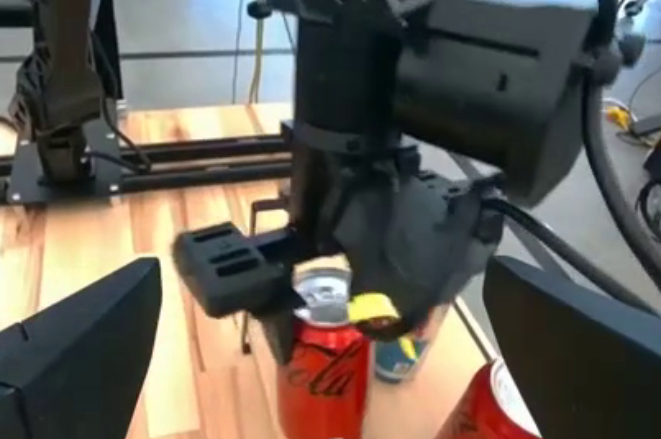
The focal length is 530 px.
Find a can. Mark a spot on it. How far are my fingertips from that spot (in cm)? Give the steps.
Where the fingertips would meet: at (330, 275), depth ≈ 10.9 cm
Can: at (325, 375), depth ≈ 32.3 cm
Ahead = object depth − fingertip depth = 32.3 − 10.9 = 21.4 cm
Right of the fingertips ≈ 1.8 cm
Down from the fingertips ≈ 9.8 cm
Distance = √(ahead² + right² + down²) = √(21.4² + 1.8² + 9.8²) = 23.6 cm
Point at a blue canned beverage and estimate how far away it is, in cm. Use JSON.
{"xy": [394, 364], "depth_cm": 41.8}
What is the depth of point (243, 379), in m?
0.475
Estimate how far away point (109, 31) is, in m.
1.474
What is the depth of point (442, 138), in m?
0.209
